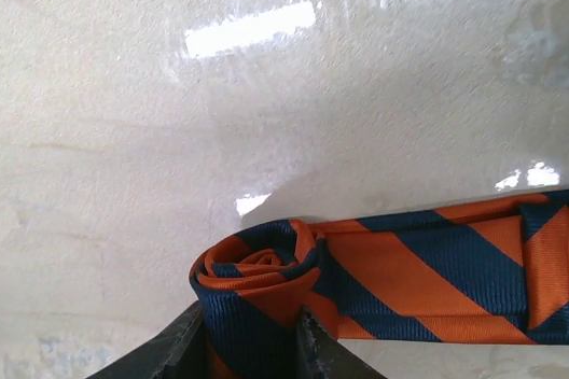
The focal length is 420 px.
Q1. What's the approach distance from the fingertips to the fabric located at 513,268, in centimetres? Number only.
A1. 0.6

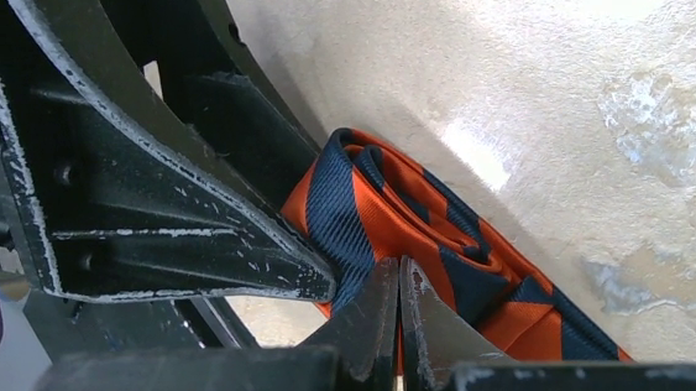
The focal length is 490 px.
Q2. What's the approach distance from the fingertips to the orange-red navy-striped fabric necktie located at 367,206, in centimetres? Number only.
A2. 1.3

